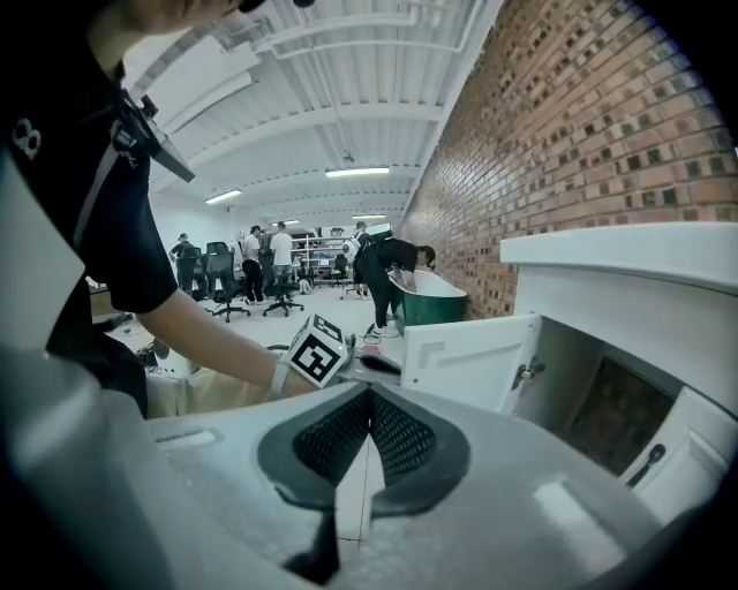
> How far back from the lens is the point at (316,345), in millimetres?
The point at (316,345) sits about 215 mm away.
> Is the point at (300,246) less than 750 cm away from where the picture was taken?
Yep.
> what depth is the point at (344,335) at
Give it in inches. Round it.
11 in or so.
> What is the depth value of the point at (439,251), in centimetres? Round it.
It's roughly 216 cm from the lens.
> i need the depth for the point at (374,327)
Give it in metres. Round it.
Looks like 2.18 m.
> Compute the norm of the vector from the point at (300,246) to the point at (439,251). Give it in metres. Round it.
It's about 4.52 m.
